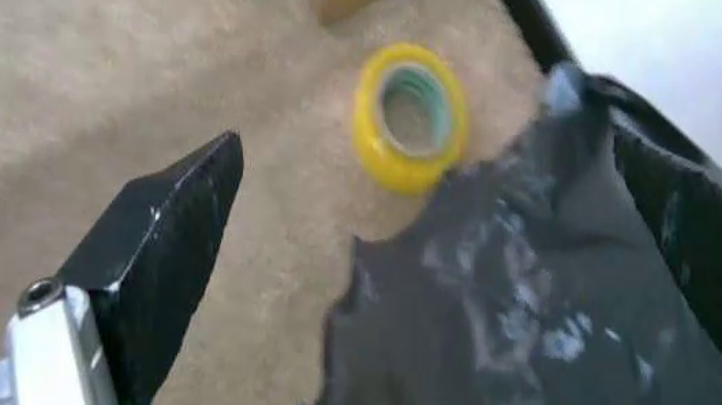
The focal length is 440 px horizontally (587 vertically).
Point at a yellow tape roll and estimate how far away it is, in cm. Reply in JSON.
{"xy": [407, 172], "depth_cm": 48.0}
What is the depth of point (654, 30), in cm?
47.8
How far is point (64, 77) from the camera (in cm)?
42.8
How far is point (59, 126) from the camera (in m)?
0.411
